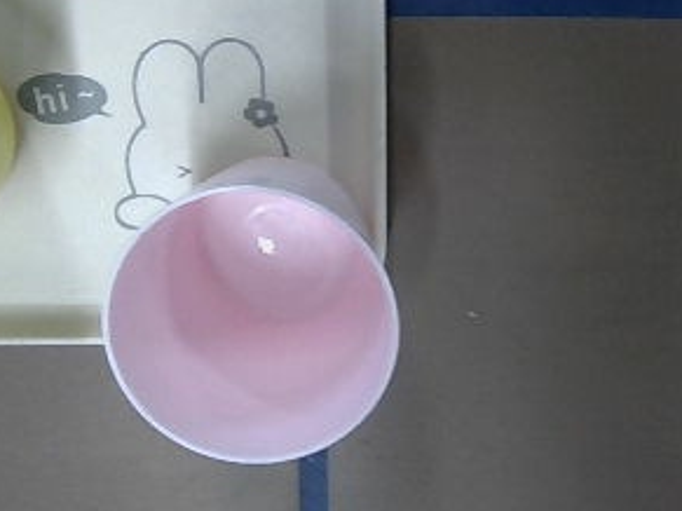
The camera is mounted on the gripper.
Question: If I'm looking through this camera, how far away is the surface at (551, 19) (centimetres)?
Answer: It's roughly 34.1cm from the lens.

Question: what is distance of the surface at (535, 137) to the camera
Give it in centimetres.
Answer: Around 35.3cm.

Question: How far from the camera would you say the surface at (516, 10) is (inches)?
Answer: Its depth is about 13.4in.

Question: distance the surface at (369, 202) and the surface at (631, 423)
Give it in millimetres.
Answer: Best guess: 124mm.

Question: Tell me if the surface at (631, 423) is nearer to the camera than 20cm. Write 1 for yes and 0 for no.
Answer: 0

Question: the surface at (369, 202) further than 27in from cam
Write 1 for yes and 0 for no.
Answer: 0

